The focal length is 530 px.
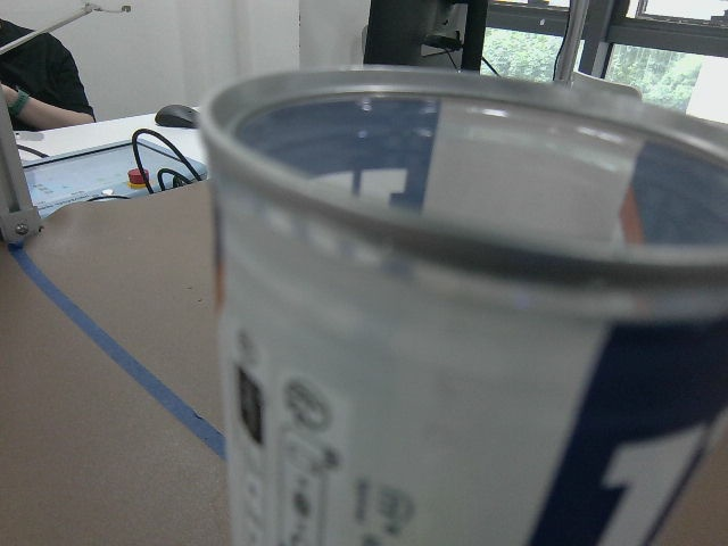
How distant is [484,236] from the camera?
0.086 metres

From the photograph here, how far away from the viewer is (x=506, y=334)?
0.269ft

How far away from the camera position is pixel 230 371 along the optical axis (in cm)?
10.2

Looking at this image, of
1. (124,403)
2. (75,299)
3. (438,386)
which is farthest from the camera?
(75,299)

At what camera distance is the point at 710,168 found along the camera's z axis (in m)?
0.157

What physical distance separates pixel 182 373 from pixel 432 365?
0.942 ft

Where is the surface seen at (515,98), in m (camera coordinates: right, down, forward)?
(0.049, -0.057, 0.170)

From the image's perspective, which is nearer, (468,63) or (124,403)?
(124,403)

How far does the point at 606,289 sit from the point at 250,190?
0.207 ft

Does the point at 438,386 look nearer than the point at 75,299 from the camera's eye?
Yes

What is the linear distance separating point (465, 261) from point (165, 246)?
44.0 cm

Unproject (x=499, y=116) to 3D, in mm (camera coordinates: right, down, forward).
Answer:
(43, -50, 167)

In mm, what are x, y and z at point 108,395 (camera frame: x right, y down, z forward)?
(-152, 72, 315)

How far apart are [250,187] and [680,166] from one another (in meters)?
0.133

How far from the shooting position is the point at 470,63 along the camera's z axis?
1093 mm

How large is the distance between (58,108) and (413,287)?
1.539 metres

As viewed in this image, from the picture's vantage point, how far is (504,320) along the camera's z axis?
3.24 inches

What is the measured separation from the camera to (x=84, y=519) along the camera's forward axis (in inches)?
9.66

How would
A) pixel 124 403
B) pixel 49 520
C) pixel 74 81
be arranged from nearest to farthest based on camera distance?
pixel 49 520 → pixel 124 403 → pixel 74 81

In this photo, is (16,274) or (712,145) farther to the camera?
(16,274)

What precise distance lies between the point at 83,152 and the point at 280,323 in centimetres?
94.2

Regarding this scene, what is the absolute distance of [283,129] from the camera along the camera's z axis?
0.497 ft

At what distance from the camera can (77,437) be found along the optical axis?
0.287m
